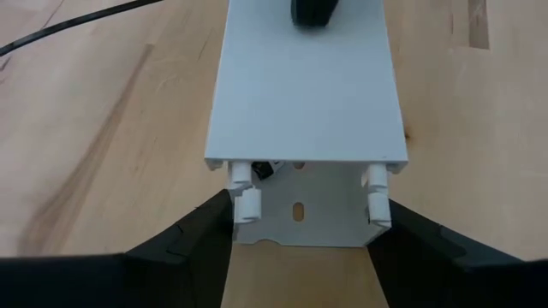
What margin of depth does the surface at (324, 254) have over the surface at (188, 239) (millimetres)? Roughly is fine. 46
